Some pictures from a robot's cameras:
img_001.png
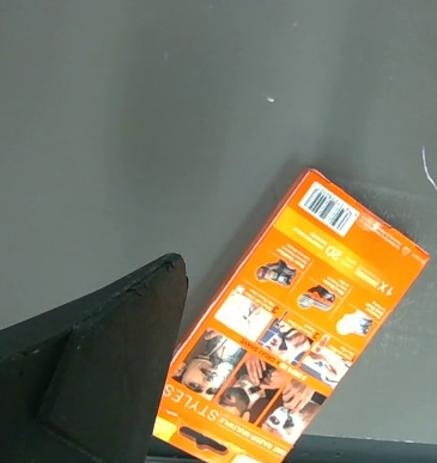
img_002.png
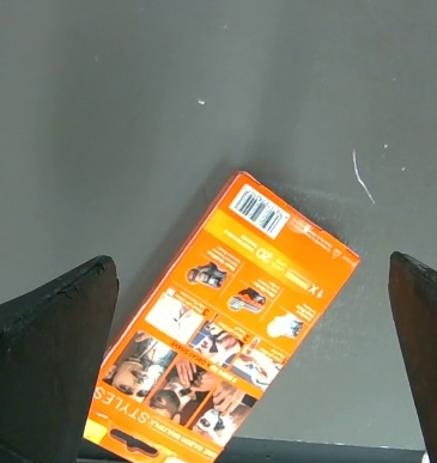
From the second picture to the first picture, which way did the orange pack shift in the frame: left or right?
Right.

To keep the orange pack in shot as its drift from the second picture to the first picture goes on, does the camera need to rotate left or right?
Right.

